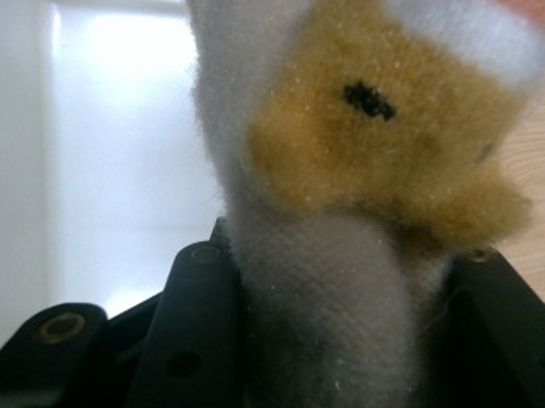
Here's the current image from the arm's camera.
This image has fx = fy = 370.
Prompt: From where this photo was taken, how far away is point (305, 310) (cm)? Just the number.
Response: 6.3

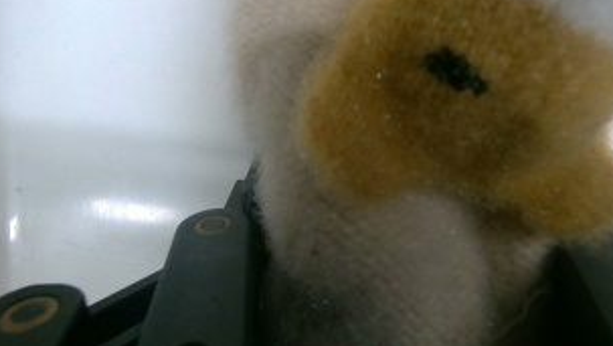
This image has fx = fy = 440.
Prompt: From where this photo was taken, how far away is point (134, 268) (cm)? Just the number.
Response: 11.8

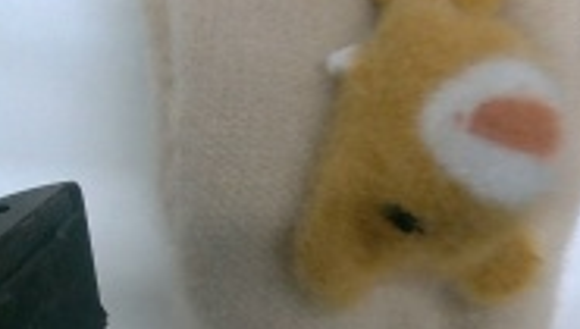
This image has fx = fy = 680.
Prompt: From where this photo was taken, how far away is the glove seen at (349, 311) (cm)? Just the number.
Response: 9.9

